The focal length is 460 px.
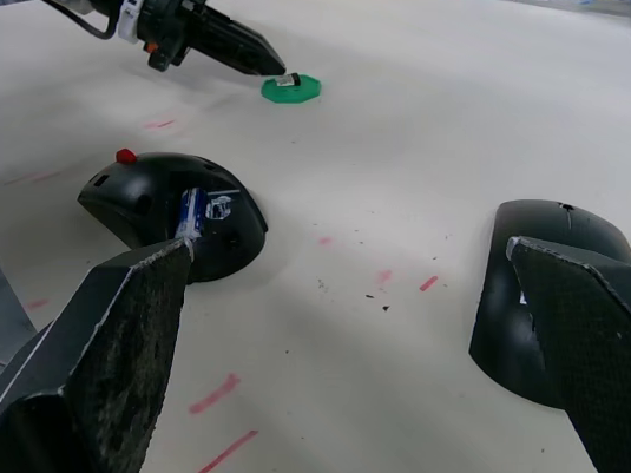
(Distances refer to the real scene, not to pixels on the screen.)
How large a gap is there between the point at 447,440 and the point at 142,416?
10.7 centimetres

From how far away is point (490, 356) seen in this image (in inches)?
6.54

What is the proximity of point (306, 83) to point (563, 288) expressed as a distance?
30.3 centimetres

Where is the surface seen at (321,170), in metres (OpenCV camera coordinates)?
(0.003, -0.039, 0.269)

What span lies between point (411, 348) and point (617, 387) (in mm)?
107

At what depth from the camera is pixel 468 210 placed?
0.237m

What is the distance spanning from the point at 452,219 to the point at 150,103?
0.244 metres

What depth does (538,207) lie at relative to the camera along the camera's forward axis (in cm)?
21.5

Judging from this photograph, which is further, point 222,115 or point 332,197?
point 222,115

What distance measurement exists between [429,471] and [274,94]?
0.906 feet

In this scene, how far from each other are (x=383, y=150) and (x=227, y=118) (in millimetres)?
115

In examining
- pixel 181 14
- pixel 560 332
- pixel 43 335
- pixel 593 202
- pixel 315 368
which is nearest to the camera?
pixel 43 335

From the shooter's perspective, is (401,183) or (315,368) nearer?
(315,368)

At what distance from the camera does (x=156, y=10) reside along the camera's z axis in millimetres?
288

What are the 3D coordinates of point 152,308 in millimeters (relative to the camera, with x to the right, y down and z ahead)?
(-28, 12, 78)

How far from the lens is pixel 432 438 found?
147mm

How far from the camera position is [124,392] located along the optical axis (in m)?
0.067

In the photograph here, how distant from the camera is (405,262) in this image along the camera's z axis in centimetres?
21.0

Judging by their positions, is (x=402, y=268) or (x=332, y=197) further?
(x=332, y=197)

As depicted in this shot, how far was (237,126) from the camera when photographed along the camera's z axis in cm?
31.1

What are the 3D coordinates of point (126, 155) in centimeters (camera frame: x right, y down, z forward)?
(-9.9, -4.3, 23.8)

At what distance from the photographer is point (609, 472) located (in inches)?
2.85

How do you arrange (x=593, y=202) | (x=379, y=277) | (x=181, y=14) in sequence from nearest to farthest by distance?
(x=379, y=277) < (x=593, y=202) < (x=181, y=14)
